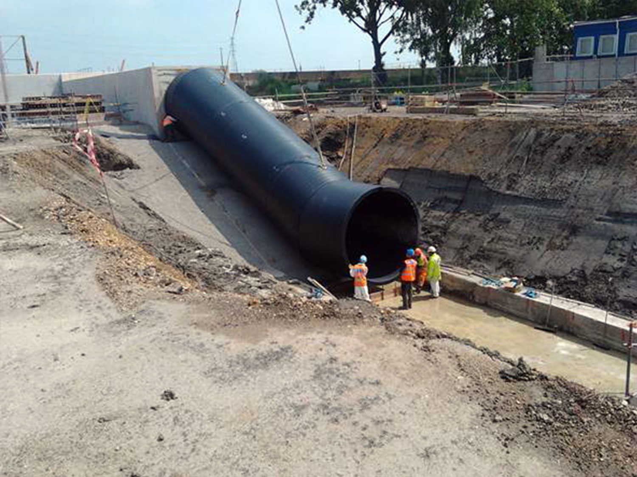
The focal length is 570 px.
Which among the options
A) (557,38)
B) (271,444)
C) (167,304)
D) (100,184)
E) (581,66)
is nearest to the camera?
(271,444)

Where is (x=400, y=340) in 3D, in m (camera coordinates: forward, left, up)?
(7.10, -1.03, -1.29)

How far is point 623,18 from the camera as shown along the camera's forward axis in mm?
30062

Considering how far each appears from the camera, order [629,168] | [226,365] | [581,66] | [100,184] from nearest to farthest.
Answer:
[226,365]
[629,168]
[100,184]
[581,66]

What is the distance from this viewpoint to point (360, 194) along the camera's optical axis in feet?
37.4

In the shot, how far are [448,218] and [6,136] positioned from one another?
1393 cm

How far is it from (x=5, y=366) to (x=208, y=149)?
34.7 feet

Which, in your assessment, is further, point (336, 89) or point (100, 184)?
point (336, 89)

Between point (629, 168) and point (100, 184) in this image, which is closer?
point (629, 168)

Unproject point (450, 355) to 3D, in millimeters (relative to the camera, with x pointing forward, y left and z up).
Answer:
(6781, -1582, -1401)

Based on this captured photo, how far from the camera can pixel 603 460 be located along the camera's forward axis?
16.3 feet

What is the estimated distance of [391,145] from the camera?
1825cm

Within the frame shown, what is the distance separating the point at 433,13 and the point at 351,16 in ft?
23.4

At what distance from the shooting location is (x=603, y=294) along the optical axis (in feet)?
36.4

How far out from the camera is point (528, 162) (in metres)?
14.3

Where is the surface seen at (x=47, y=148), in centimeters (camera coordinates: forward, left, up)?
(1575, 755, 252)

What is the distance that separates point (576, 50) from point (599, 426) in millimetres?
30172

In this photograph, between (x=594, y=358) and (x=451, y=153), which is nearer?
(x=594, y=358)

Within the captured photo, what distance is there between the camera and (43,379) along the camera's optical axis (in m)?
6.25

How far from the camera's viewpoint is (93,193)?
46.1 feet

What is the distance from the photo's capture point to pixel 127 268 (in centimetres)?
935

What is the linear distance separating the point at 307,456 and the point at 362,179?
44.2 ft

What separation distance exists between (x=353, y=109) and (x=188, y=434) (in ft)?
71.8
